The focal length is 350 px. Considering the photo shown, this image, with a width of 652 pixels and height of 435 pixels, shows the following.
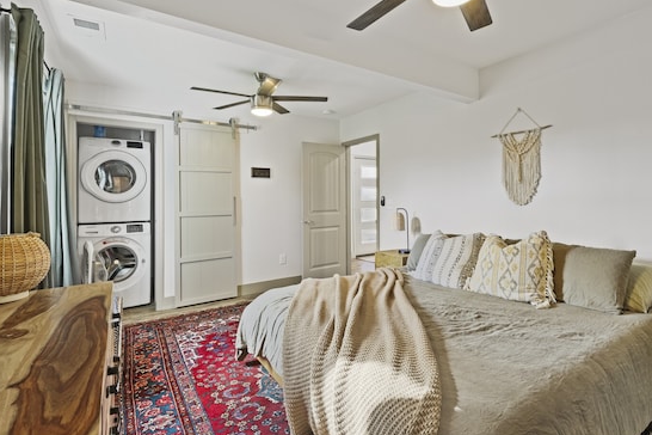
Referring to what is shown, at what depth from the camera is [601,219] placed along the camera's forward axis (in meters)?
2.50

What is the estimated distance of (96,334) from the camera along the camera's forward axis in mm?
1107

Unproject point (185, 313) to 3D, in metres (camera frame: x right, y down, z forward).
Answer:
(-1.51, 1.04, 3.96)

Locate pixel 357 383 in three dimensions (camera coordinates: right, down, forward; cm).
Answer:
(12, 62, 133)

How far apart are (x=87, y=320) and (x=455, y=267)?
228cm

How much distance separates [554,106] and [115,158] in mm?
4327

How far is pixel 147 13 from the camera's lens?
6.19ft

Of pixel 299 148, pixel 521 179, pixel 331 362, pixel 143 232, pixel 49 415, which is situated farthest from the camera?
pixel 299 148

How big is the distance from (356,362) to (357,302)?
1.65 feet

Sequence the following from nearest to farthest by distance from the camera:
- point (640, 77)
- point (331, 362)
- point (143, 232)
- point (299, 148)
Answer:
point (331, 362)
point (640, 77)
point (143, 232)
point (299, 148)

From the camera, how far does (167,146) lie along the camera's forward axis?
164 inches

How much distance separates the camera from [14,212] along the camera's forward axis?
1996 mm

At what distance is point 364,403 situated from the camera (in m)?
1.25

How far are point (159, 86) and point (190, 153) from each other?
782 mm

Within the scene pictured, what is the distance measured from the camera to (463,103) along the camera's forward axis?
135 inches

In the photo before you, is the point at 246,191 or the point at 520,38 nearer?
the point at 520,38

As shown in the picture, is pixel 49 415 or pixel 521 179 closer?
pixel 49 415

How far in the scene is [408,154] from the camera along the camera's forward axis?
4.10 m

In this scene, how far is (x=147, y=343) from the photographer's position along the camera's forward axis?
3.18m

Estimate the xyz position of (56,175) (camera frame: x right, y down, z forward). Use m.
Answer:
(-2.06, -0.33, 2.83)

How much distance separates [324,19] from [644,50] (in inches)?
86.1

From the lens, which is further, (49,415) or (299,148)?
(299,148)

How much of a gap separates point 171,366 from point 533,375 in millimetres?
2472
